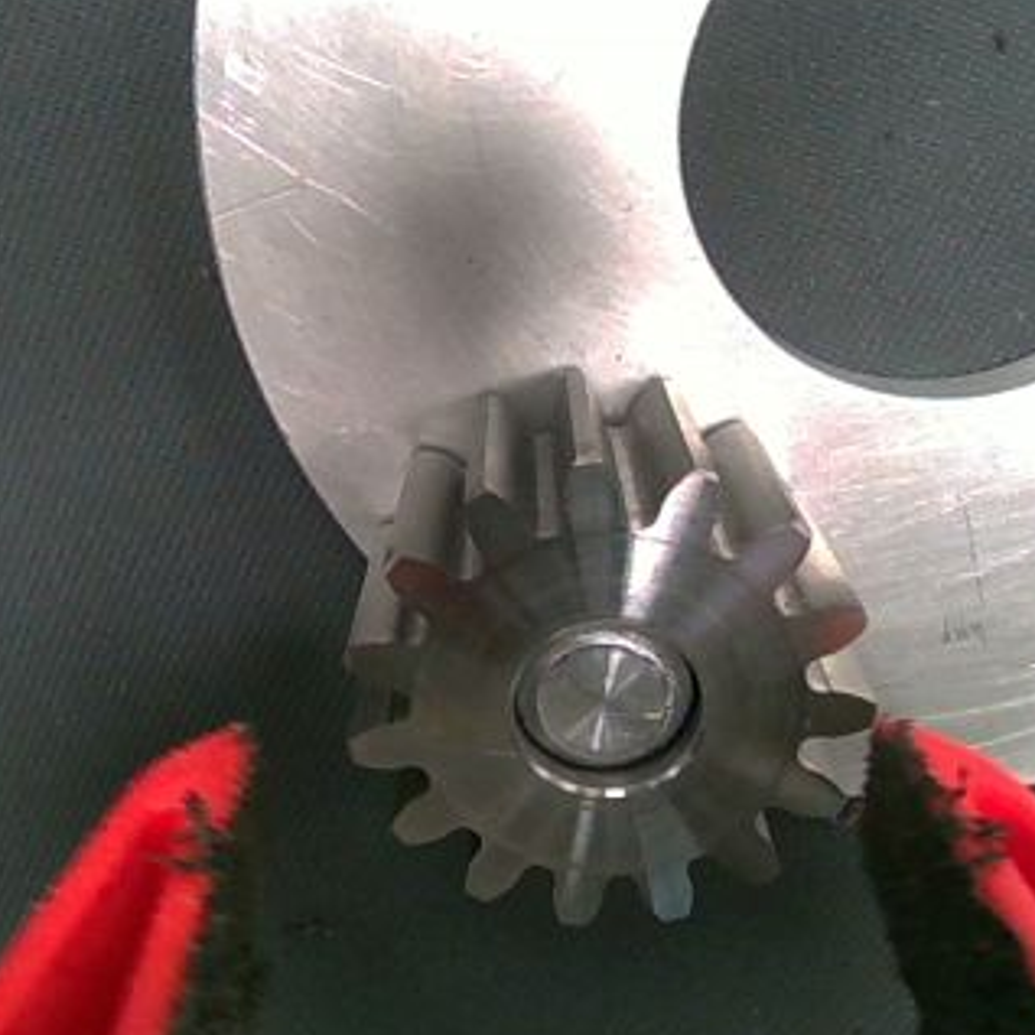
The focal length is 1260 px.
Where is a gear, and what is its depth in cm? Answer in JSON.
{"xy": [600, 623], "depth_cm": 9.7}
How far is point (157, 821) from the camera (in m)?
0.08
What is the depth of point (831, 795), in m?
0.10
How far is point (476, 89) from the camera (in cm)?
10.9
